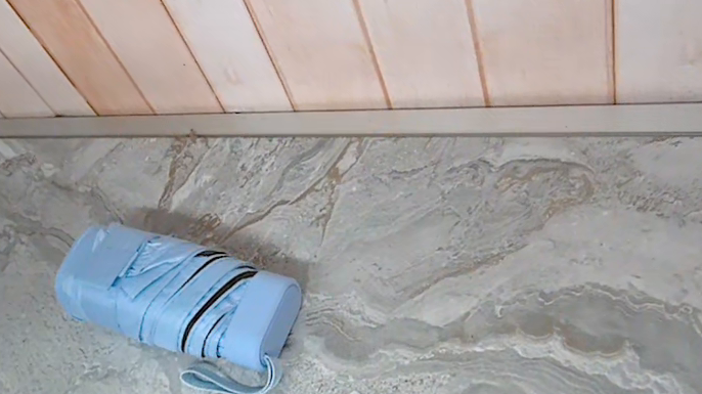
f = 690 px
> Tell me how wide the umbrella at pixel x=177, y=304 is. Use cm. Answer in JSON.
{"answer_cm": 6.2}
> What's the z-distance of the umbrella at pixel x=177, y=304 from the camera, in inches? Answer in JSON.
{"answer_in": 16.0}
